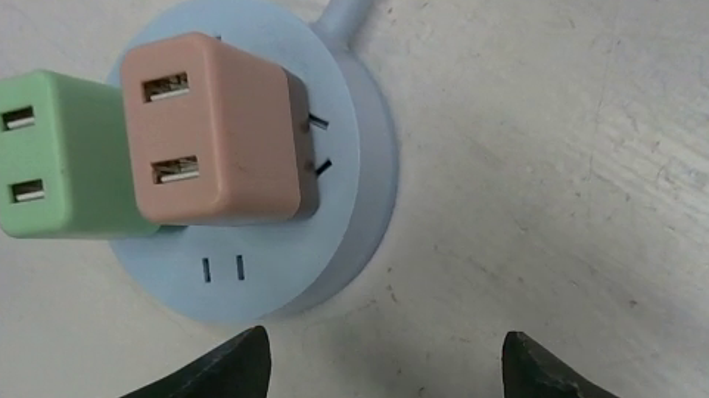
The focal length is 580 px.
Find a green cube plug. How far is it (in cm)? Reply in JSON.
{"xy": [56, 126], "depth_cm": 13.9}
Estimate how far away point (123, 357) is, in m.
0.234
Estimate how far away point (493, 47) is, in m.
0.174
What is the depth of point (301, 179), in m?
0.153
